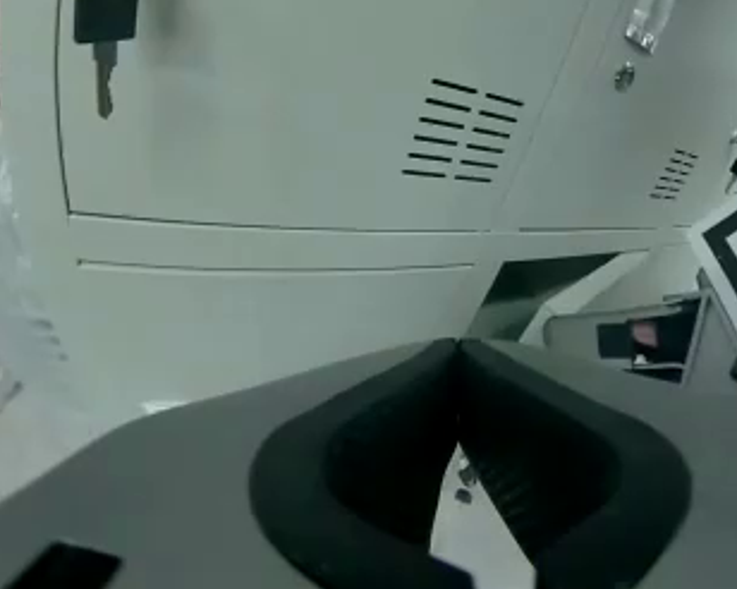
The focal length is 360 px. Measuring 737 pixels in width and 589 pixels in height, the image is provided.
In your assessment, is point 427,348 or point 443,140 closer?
point 427,348

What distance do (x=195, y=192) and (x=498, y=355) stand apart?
16.4cm

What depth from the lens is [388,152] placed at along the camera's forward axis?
0.189m

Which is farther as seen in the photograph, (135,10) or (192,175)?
(192,175)

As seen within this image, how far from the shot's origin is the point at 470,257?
0.276 m

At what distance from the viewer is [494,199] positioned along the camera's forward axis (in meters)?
0.238

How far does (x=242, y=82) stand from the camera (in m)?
0.144

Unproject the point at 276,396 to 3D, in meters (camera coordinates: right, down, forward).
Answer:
(-0.021, 0.024, 0.088)

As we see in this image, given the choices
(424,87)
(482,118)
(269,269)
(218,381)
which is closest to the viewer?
(424,87)

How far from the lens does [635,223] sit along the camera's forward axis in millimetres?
328

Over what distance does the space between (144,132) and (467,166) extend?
180mm

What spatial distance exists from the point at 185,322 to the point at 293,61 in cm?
18.2

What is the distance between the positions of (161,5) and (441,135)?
15.5 centimetres

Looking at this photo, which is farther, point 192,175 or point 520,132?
point 520,132

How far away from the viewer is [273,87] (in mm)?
149

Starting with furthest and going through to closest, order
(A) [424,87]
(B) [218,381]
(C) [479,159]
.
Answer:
(B) [218,381]
(C) [479,159]
(A) [424,87]

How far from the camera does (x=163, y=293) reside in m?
0.224

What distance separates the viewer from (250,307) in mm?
250

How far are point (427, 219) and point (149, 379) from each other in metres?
0.243

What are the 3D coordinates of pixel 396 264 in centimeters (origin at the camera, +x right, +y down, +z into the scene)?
(1.9, -2.0, 25.7)

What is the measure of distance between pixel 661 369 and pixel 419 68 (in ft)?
0.696

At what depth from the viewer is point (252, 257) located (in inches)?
8.67

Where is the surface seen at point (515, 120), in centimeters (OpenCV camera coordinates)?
(9.1, -10.6, 19.3)
